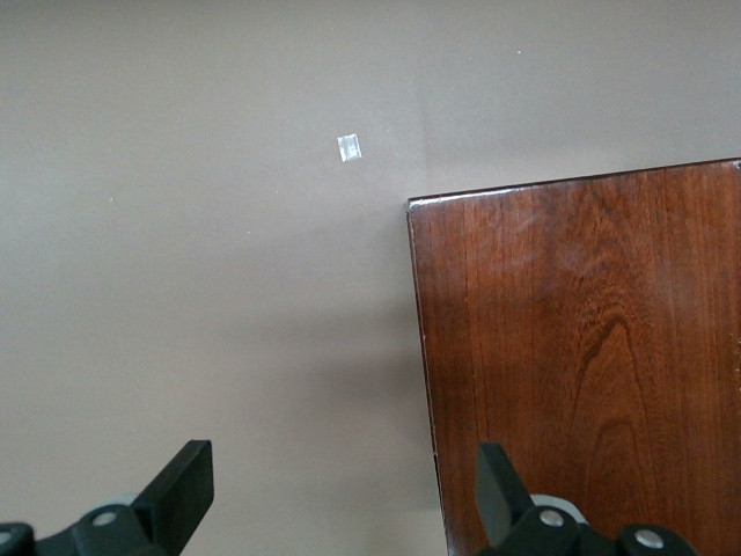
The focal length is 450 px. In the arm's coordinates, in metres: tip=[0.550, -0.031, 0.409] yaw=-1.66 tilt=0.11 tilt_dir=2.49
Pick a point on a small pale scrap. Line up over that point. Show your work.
Small pale scrap: pixel (349, 144)
Going straight down, the gripper lands at: (384, 273)
Gap right in the image ≈ -0.040 m
Gap up in the image ≈ 0.160 m
Image right, in the arm's axes = (cos(yaw), sin(yaw)) = (cos(-1.66), sin(-1.66)) = (-0.089, -0.996)
Image up, in the arm's axes = (-sin(yaw), cos(yaw)) = (0.996, -0.089)
Move = gap right × image right + gap up × image up = -0.040 × (-0.089, -0.996) + 0.160 × (0.996, -0.089) = (0.163, 0.026) m
Target = tip + move = (0.550, -0.031) + (0.163, 0.026) = (0.713, -0.005) m
Length of the move = √(0.163² + 0.026²) = 0.165 m
Lined up already (within 0.02 m)? 0.165 ≥ 0.02, so no
